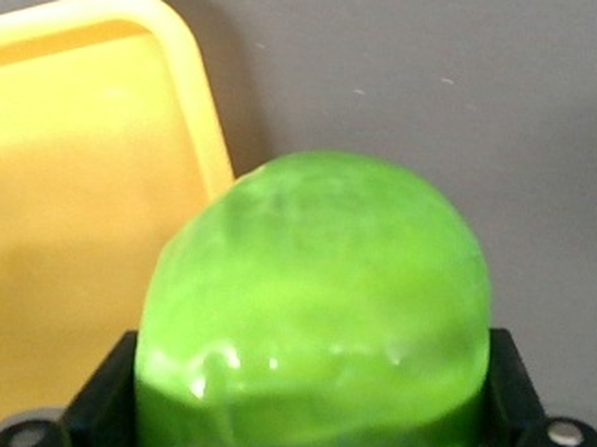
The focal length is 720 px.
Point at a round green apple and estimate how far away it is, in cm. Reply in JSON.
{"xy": [313, 359], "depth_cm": 12.2}
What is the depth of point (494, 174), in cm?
34.7
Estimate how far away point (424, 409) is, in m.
0.126
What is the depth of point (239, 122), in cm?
35.7
